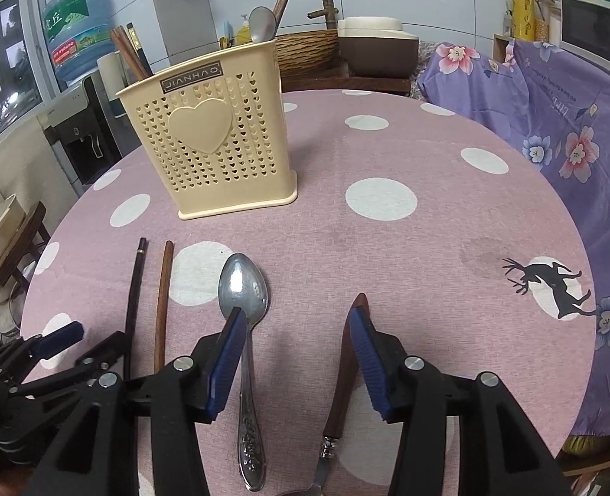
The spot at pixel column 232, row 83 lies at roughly 16.8 cm from the camera.
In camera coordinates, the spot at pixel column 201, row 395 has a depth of 6.5 cm.
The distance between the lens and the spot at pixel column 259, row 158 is 22.7 cm.
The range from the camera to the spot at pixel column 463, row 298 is 16.6 cm.
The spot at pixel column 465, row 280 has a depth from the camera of 17.5 cm.
